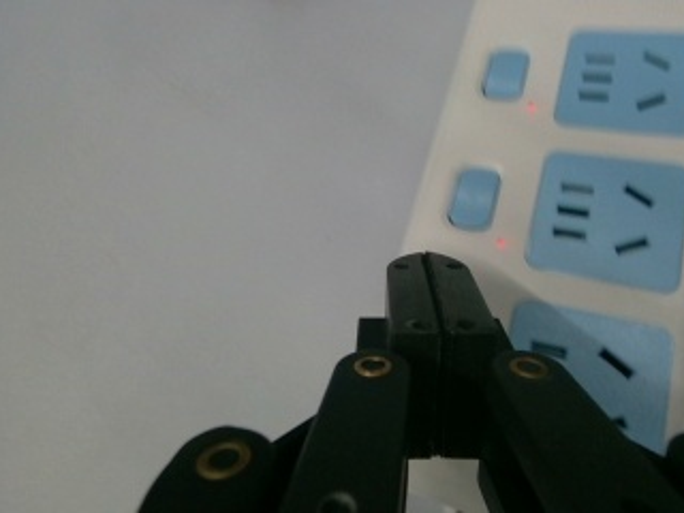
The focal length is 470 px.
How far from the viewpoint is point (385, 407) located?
0.060 m

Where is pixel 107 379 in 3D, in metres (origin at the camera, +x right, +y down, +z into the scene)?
(-0.083, 0.044, 0.171)

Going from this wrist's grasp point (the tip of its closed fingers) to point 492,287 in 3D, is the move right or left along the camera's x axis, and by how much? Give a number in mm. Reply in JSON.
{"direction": "right", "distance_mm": 20}

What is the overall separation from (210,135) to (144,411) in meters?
0.110

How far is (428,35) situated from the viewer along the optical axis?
18.2cm

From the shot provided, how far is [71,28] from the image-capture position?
257 mm

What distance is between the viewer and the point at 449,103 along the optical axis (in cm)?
13.5

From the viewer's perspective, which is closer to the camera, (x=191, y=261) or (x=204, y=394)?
(x=204, y=394)

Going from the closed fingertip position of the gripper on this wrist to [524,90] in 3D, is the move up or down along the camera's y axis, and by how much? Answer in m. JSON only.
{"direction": "up", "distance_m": 0.053}

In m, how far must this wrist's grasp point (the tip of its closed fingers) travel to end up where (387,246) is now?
0.044

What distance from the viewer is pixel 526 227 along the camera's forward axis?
114 mm

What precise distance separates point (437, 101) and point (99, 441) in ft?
0.551

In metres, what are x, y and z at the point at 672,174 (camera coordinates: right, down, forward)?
(0.081, -0.020, 0.107)

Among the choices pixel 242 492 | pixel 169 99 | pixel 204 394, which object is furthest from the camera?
pixel 169 99

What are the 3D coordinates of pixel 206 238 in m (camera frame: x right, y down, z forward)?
(-0.051, -0.007, 0.179)

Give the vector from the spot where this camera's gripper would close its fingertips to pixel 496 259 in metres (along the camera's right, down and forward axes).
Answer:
(0.022, -0.006, 0.002)

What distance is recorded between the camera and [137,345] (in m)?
0.172

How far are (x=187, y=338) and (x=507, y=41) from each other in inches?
5.62

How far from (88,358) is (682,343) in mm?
186

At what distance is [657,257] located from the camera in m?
0.102

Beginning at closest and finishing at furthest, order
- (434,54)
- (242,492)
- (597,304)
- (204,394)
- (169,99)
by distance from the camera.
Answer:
(242,492) < (597,304) < (204,394) < (434,54) < (169,99)

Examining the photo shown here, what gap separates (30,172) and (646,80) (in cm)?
24.9

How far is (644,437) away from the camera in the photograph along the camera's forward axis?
91 mm

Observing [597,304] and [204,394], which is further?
[204,394]

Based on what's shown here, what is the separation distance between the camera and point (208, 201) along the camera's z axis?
0.608 feet

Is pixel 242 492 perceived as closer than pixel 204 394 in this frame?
Yes

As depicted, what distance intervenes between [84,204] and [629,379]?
0.210 m
